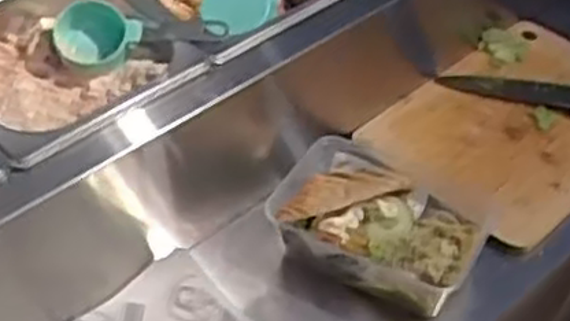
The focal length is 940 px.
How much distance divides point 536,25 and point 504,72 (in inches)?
4.40

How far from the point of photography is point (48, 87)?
2.398ft

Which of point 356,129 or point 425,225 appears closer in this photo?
point 425,225

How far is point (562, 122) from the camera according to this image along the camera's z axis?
2.981ft

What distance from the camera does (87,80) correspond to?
2.435ft

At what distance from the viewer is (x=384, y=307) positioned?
2.485 feet

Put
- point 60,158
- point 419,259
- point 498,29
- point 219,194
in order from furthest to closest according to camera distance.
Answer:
point 498,29 → point 219,194 → point 419,259 → point 60,158

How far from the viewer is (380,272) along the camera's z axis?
72.3cm

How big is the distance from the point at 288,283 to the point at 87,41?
252mm

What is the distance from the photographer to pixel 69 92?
735 millimetres

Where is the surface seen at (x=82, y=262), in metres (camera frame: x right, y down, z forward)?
(-0.158, 0.080, 0.746)

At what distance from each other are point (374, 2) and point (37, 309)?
1.264ft

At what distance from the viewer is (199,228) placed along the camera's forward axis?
0.806 meters

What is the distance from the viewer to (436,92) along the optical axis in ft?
3.081

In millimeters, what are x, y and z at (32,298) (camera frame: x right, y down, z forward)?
(-191, 104, 723)

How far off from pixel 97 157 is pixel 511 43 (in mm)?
518

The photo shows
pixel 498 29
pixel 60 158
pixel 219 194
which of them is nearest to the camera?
pixel 60 158

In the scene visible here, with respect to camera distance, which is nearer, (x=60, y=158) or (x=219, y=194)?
(x=60, y=158)

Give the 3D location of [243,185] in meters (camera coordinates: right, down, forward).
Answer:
(-0.038, 0.023, 0.860)

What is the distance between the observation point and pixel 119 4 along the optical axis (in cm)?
76.0

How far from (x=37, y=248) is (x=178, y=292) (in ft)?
0.369

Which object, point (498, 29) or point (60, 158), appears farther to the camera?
point (498, 29)

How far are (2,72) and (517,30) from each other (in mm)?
558
